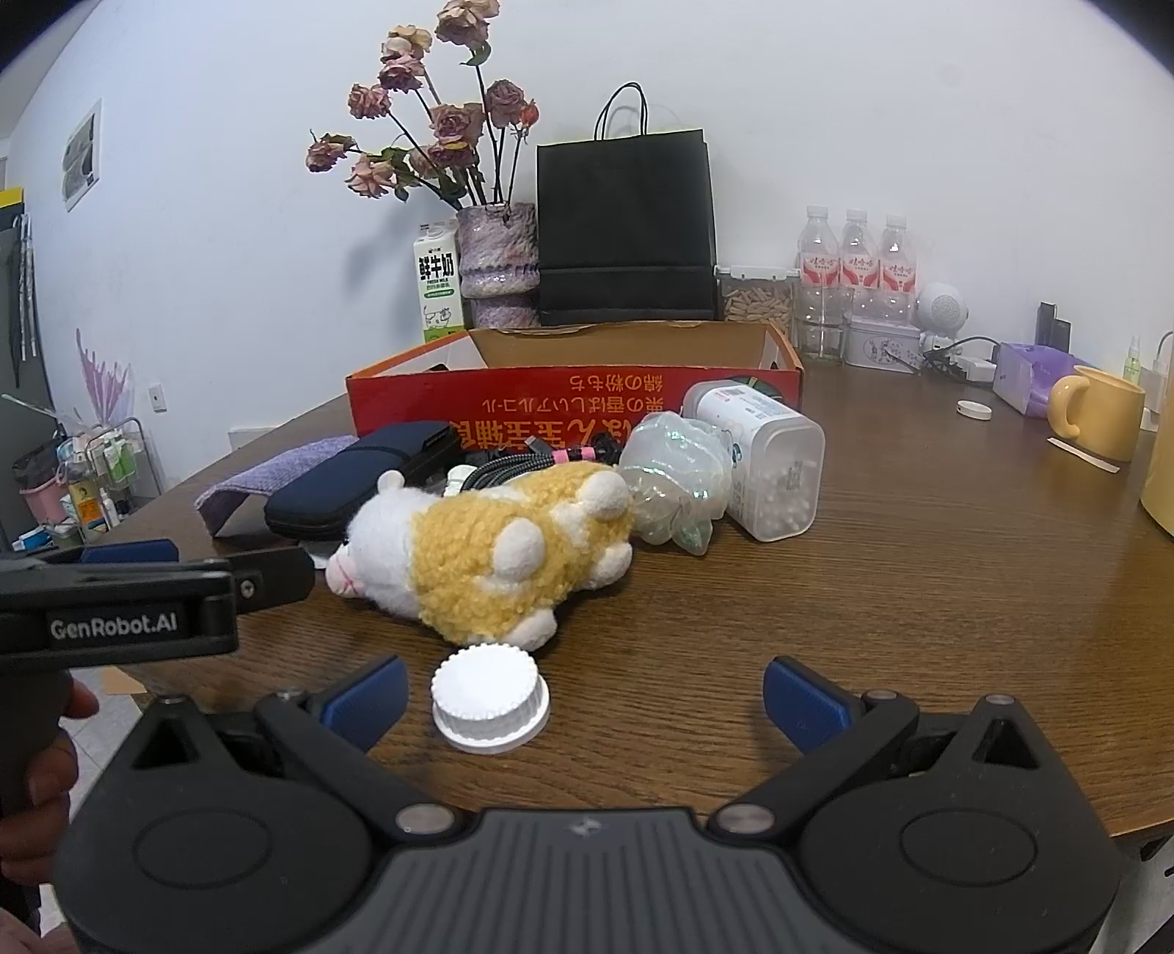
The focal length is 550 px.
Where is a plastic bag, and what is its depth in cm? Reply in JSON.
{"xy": [674, 461], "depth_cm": 25.1}
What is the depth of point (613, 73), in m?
0.657
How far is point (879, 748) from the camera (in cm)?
7.0
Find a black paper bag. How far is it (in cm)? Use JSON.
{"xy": [625, 210], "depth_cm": 68.1}
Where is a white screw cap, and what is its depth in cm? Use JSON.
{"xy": [491, 697], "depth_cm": 16.8}
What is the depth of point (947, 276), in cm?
66.2
